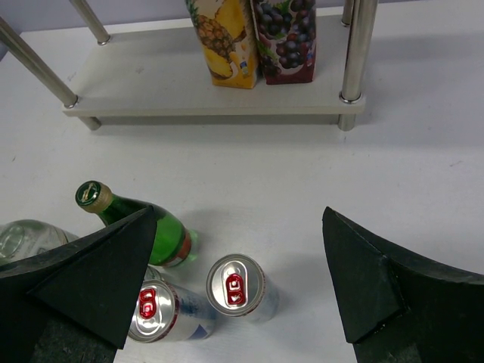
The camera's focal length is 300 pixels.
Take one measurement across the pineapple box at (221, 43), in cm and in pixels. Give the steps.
Actual size ≈ 7.0 cm
Endpoints: (202, 46), (254, 38)
Apparent size = √((254 - 202)² + (46 - 38)²) = 53 px
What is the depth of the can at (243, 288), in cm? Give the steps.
Actual size ≈ 4.8 cm
Endpoints: (237, 316), (250, 258)
Apparent size = √((250 - 237)² + (316 - 258)²) = 59 px
Distance = focal length × actual size / apparent size = 300 × 4.8 / 59 = 24.4 cm
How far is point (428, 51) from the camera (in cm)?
50.3
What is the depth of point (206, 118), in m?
0.525
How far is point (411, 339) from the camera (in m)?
0.067
